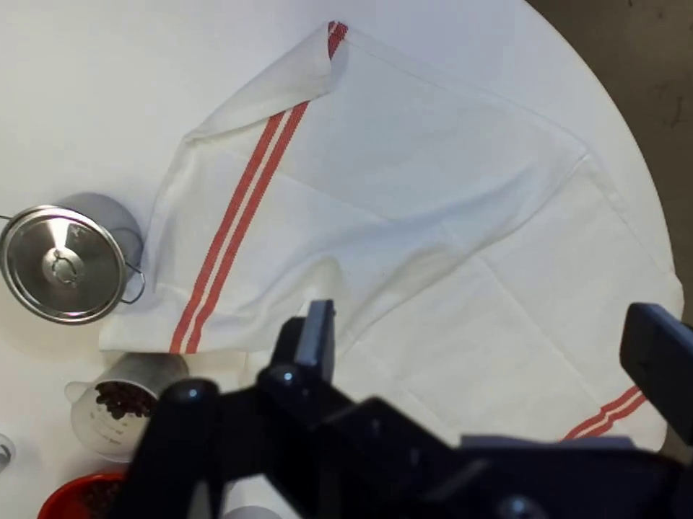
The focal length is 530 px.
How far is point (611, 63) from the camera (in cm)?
117.7
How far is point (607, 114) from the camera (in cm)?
48.1
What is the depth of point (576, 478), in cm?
8.9
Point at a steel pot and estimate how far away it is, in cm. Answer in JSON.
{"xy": [69, 242], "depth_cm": 42.5}
